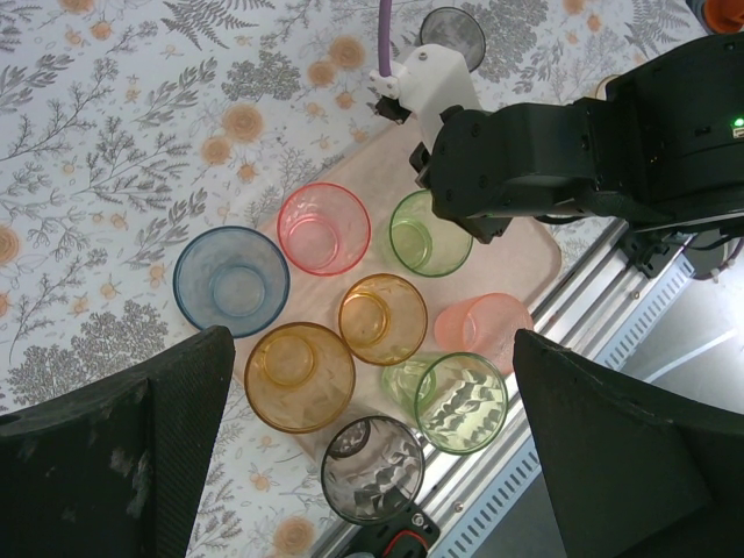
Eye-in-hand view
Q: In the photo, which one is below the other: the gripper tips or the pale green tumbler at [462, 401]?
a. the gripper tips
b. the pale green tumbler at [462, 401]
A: b
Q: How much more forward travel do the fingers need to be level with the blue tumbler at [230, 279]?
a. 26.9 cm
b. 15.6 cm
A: b
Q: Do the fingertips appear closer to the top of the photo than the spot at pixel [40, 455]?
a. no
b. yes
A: b
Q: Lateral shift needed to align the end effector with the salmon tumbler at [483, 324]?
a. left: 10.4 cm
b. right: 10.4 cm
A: b
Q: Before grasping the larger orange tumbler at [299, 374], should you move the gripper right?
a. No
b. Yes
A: a
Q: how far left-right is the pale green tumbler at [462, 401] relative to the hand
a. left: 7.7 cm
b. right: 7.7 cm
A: b
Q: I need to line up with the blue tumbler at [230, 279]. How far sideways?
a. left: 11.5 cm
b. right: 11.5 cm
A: a
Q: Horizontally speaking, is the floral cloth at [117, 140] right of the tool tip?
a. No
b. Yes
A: a
